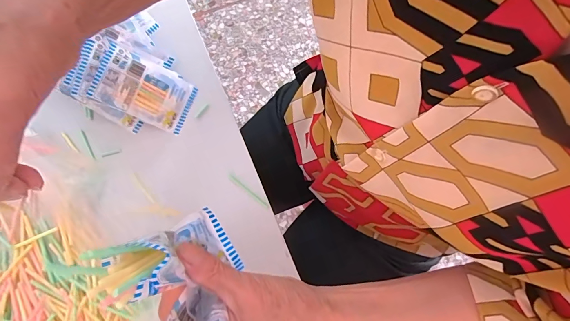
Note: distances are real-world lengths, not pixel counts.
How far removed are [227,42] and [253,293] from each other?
1124 millimetres

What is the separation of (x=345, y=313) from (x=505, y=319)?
13.0 cm

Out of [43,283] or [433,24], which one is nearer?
[433,24]

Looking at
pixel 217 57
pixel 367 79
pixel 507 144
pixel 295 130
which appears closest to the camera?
pixel 507 144

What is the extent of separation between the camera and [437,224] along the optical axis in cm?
25.9

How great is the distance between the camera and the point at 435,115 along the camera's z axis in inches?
8.65

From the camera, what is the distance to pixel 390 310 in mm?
264

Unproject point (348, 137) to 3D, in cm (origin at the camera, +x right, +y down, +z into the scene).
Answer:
(6.1, -2.2, 31.6)

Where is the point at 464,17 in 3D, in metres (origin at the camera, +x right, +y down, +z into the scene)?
(0.103, -0.082, 0.187)

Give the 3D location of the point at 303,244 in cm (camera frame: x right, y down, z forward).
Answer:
(3.1, 13.8, 53.7)

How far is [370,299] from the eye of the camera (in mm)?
269

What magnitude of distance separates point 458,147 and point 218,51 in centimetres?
110.3

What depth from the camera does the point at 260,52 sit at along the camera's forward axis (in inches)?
47.25

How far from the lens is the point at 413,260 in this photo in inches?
19.28

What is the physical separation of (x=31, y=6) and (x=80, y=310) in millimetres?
286

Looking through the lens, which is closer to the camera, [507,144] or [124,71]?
[507,144]

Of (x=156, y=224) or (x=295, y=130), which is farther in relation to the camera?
(x=295, y=130)

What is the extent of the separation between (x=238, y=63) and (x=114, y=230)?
94.0 centimetres

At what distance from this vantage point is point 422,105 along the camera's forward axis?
0.762 ft

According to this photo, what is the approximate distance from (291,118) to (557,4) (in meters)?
0.354

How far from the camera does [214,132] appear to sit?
0.397m

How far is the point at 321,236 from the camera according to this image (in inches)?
21.15

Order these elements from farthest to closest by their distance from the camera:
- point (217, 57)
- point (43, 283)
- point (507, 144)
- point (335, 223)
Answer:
point (217, 57)
point (335, 223)
point (43, 283)
point (507, 144)
